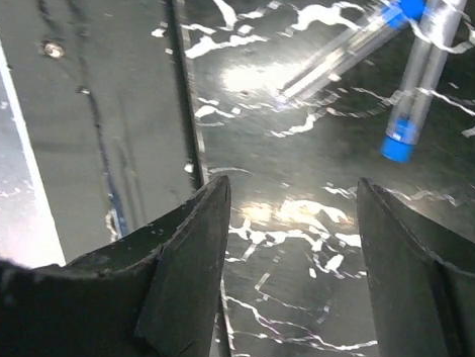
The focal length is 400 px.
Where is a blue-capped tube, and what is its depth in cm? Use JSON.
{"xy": [379, 24], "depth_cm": 18.5}
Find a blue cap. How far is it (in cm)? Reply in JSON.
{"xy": [408, 6], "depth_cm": 17.1}
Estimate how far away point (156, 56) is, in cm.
22.1
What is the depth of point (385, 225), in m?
0.100
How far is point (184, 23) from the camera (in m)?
0.212
